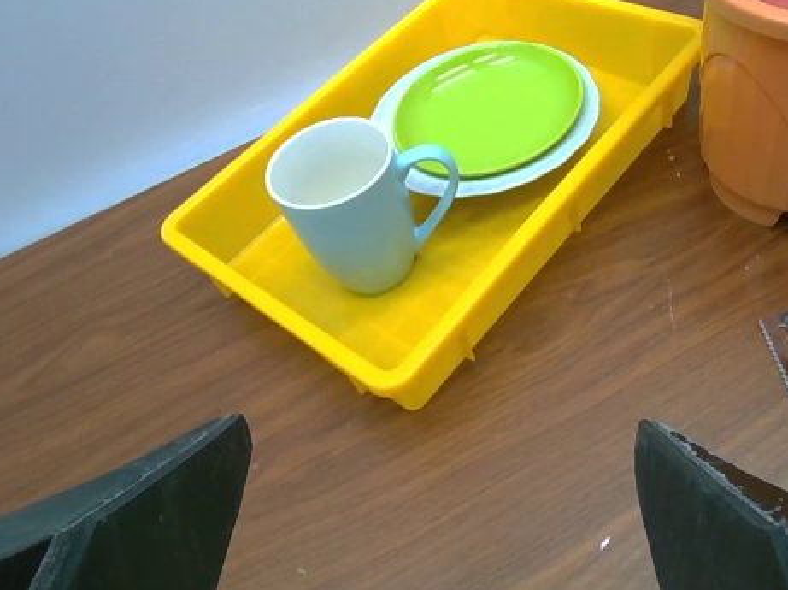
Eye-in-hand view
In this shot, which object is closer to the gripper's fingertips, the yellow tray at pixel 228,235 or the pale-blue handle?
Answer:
pale-blue handle
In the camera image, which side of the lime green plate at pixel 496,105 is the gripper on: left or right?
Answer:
left
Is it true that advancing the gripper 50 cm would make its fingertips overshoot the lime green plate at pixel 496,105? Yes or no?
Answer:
Yes.
